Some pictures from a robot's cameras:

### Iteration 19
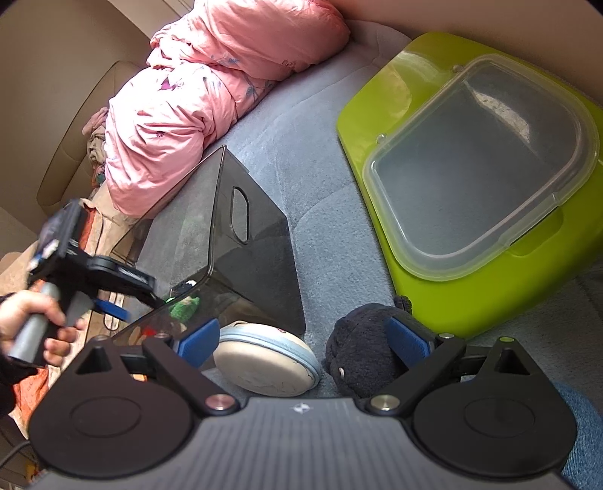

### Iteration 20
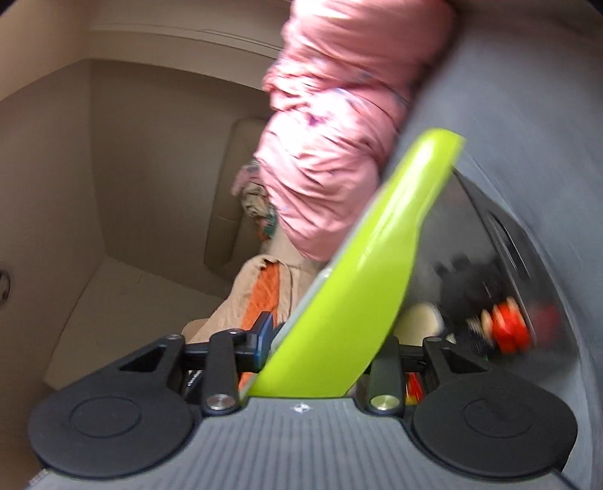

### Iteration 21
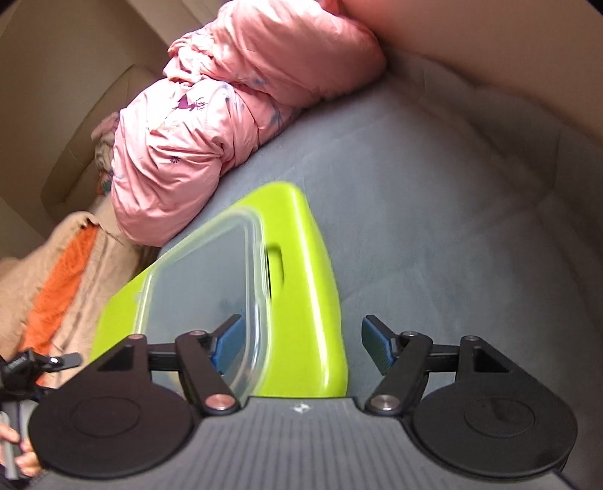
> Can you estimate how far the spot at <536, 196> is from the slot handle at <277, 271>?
299mm.
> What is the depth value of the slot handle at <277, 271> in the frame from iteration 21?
165mm.
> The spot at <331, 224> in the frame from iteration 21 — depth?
397mm.
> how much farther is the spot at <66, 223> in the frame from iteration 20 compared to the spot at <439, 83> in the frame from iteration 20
1381mm.
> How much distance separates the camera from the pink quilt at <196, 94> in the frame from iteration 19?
580mm.
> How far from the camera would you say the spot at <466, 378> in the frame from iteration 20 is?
61mm.
